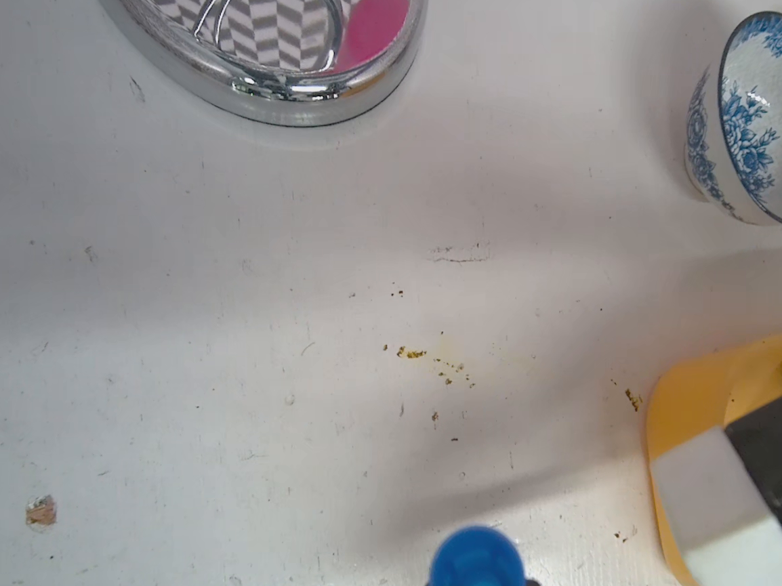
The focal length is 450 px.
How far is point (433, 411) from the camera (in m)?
0.244
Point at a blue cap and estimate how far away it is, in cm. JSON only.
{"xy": [477, 569], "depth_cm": 8.1}
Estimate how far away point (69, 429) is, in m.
0.184
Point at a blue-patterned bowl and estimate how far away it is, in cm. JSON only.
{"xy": [770, 154], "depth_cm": 32.8}
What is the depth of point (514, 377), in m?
0.264
